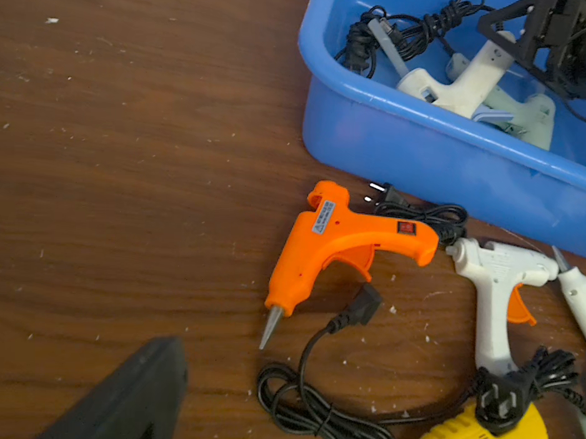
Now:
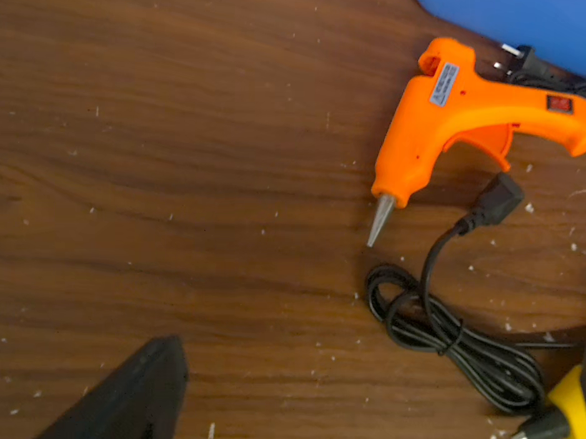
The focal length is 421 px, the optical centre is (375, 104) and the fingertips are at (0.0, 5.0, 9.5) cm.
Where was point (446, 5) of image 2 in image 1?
[329, 156]
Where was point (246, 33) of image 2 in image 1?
[170, 183]
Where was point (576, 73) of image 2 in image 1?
[429, 201]
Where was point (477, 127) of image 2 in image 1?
[348, 248]
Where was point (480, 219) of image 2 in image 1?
[345, 320]
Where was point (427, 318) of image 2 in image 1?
[304, 404]
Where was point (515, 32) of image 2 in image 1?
[380, 174]
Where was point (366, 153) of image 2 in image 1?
[263, 274]
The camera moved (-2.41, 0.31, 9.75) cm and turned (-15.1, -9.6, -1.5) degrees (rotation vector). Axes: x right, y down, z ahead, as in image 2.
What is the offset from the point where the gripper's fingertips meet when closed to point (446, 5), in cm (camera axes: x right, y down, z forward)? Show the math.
In image 1: (329, 156)
Lens distortion: small
With the camera's turn undone = (329, 156) rotated by (15.1, 9.6, 1.5) degrees = (400, 44)
Shift in x = 400 - 446 = -46 px
Pixels from centre = 400 - 375 = 25 px
Depth = (focal length × move right - pixels from centre × move ahead) / shift = (421 × (-2.41) - 25 × 9.75) / (-46) = (-1014.61 - 243.75) / (-46) = -1258.36 / (-46) = 27.4 cm
Right of the camera ≈ 4.6 cm
Down from the camera ≈ -6.0 cm
From the fingertips = (right, down, depth) - fingertips = (4.6, -6.0, 27.4) - (0.0, 5.0, 9.5) = (4.6, -11.0, 17.9) cm
Between the fingers? no
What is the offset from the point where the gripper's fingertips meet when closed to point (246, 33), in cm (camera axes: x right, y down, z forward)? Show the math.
In image 1: (170, 183)
Lens distortion: small, but non-square pixels can throw off triangulation
Depth by eye ≈ 24.6 cm
Right of the camera ≈ -7.5 cm
Down from the camera ≈ -3.9 cm
From the fingertips = (right, down, depth) - fingertips = (-7.5, -3.9, 24.6) - (0.0, 5.0, 9.5) = (-7.5, -8.9, 15.1) cm
Between the fingers? no
